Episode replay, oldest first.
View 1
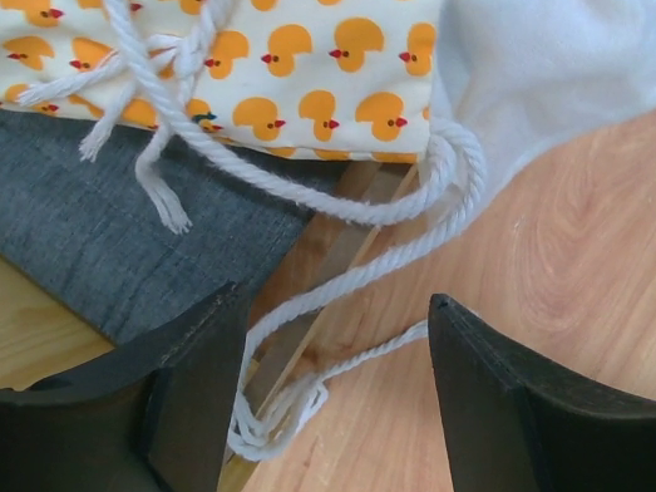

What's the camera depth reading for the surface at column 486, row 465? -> 3.5 inches
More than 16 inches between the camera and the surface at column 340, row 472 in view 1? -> nope
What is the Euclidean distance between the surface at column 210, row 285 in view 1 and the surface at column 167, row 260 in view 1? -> 0.9 inches
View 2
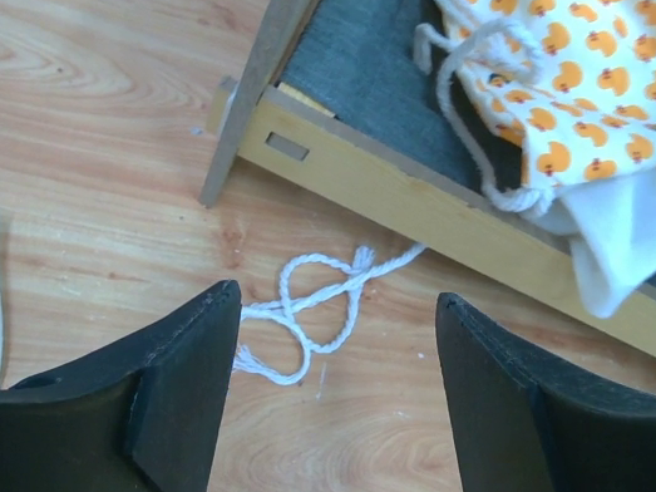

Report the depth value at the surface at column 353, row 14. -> 11.4 inches
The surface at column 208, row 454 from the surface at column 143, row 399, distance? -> 1.9 inches
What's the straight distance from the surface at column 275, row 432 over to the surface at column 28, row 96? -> 9.4 inches
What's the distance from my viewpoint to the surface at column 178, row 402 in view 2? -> 3.8 inches
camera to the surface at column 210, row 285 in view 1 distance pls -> 8.3 inches
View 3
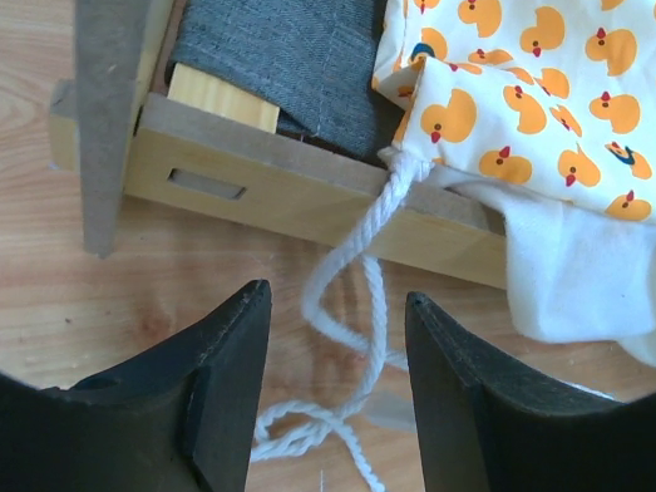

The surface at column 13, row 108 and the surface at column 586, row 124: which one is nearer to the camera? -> the surface at column 586, row 124
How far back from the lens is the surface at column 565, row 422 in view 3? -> 1.7 inches
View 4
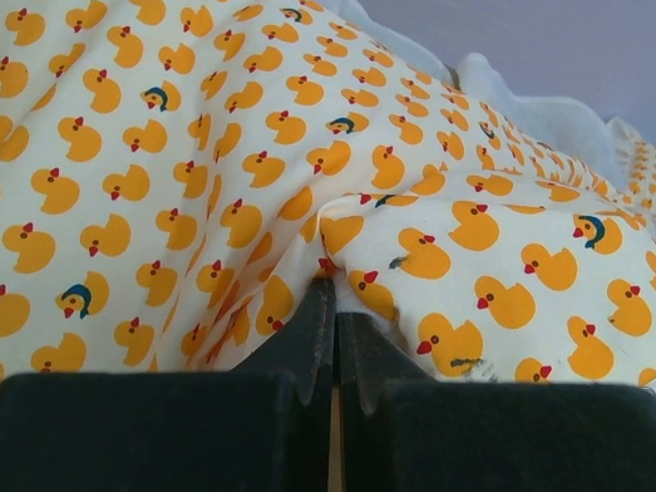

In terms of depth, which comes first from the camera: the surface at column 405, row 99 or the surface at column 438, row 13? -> the surface at column 405, row 99
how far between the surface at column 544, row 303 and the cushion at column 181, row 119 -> 7.1 inches
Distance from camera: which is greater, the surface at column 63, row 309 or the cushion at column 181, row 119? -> the cushion at column 181, row 119
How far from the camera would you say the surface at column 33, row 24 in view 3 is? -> 8.0 inches
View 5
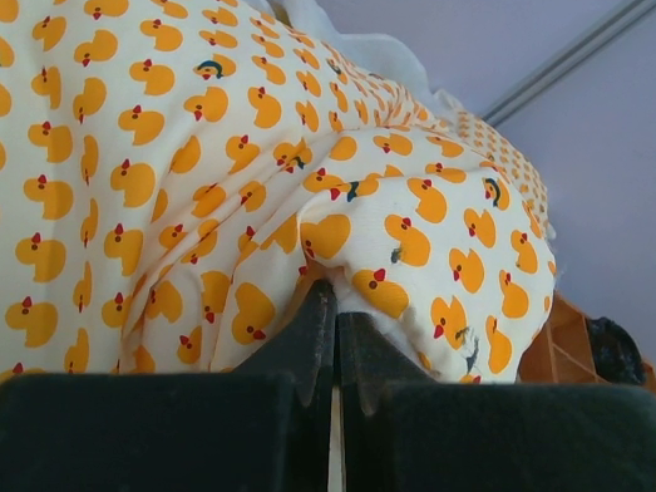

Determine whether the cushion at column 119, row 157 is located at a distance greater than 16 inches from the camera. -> nope
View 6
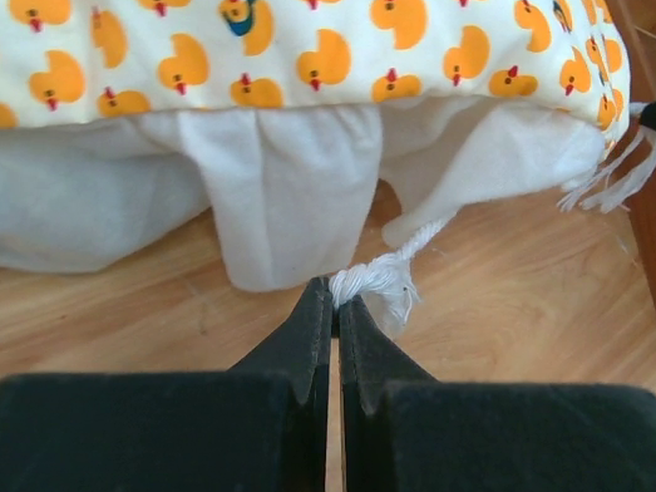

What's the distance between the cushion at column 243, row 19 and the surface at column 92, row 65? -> 1.8 inches
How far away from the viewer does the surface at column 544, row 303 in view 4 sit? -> 5.3 inches
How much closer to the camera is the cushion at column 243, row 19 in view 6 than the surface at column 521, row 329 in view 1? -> 4.9 inches
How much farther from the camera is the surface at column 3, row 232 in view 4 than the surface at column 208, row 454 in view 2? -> 2.9 inches
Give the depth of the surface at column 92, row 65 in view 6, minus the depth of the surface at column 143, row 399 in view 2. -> 2.4 inches
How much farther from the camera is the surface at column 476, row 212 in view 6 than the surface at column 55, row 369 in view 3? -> 5.2 inches
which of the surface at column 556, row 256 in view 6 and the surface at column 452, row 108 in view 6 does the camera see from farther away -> the surface at column 556, row 256 in view 6
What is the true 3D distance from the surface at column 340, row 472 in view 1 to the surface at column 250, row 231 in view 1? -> 6.6 inches
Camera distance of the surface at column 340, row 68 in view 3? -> 6.9 inches
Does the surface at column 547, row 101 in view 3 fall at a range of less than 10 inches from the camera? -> yep
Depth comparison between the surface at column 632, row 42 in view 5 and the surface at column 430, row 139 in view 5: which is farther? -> the surface at column 632, row 42 in view 5
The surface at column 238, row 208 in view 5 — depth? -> 6.4 inches
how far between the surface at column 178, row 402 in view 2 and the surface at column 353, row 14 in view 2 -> 10.3 inches
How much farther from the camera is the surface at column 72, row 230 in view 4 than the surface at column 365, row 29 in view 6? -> 2.6 inches
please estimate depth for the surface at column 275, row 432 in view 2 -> 10.5 inches
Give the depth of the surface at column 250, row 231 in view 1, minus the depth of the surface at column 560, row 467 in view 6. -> 7.0 inches
